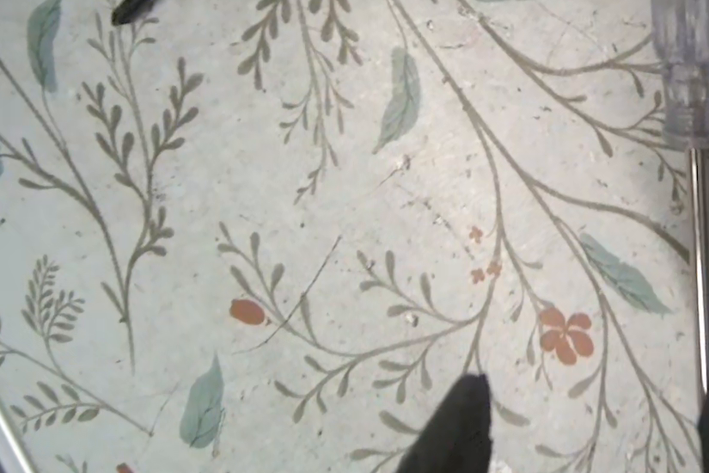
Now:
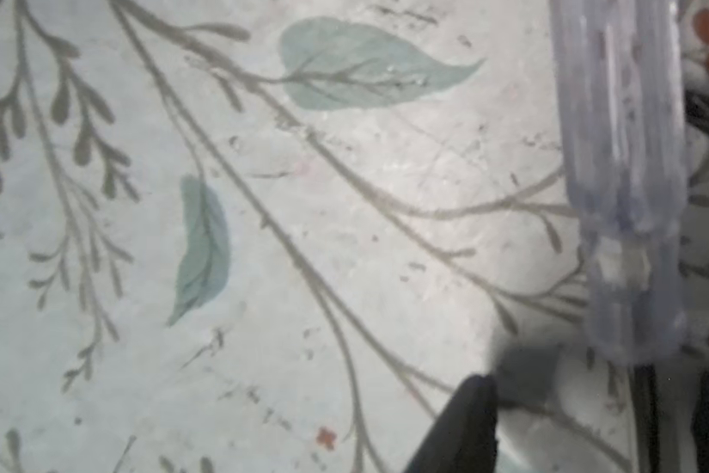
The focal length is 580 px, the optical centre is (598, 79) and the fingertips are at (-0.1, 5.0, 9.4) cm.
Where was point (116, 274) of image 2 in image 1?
[340, 117]
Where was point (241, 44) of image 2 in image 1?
out of view
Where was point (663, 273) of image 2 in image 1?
out of view
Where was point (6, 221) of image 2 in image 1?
[269, 80]
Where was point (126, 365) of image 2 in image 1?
[341, 183]
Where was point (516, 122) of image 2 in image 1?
[617, 8]
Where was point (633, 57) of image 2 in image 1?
out of view
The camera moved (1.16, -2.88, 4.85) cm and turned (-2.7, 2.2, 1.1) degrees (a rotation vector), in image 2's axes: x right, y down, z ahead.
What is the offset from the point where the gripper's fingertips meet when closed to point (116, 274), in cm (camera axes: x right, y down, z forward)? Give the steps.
Match in image 1: (340, 117)
Lens distortion: small
Corrected for the turn = (340, 117) rotated by (2.7, -2.2, -1.1) degrees = (314, 95)
Parallax in x = 314 − 116 = 198 px
Pixels from centre = 314 − 598 = -284 px
Depth = (focal length × move right − pixels from centre × move ahead) / parallax = (580 × 1.16 − (-284) × 4.85) / 198 = (672.8 − (-1377.4)) / 198 = 2050.2 / 198 = 10.4 cm
Right of the camera ≈ -8.7 cm
Down from the camera ≈ 3.3 cm
Offset = (right, down, depth) − fingertips = (-8.7, 3.3, 10.4) − (-0.1, 5.0, 9.4) = (-8.6, -1.7, 1.0) cm
If I closed now, would that point be between the fingertips? no
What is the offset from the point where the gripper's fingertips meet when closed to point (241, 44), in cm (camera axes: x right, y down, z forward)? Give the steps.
Match in image 1: out of view, so can't triangulate
Depth by eye ≈ 9.2 cm
Right of the camera = (x − centre x) × depth / focal length = (241 − 598) × 9.2 / 580 = -5.7 cm
Down from the camera = (y − centre y) × depth / focal length = (44 − 79) × 9.2 / 580 = -0.6 cm
Offset = (right, down, depth) − fingertips = (-5.7, -0.6, 9.2) − (-0.1, 5.0, 9.4) = (-5.6, -5.6, -0.2) cm
If I closed now, would that point be between the fingertips? no
